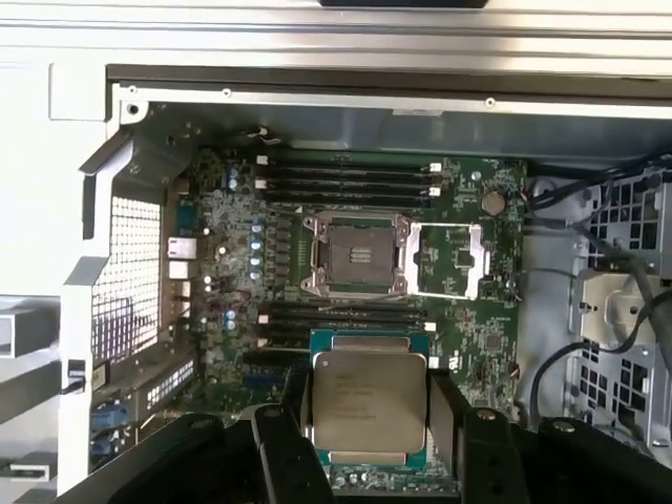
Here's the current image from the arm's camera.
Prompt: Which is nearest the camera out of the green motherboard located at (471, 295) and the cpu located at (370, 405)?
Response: The cpu.

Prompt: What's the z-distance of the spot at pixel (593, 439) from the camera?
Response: 103 mm.

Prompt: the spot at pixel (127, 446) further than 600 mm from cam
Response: Nope.

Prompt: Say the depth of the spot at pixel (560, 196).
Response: 379 mm.

